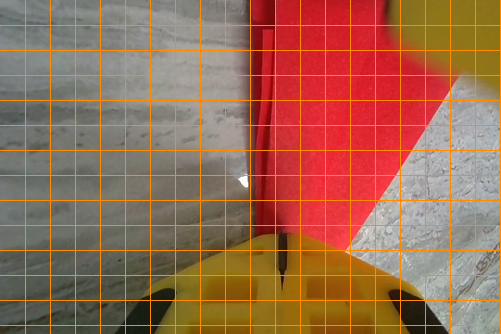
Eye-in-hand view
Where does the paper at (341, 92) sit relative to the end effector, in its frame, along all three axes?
right 17 millimeters / up 39 millimeters / forward 22 millimeters

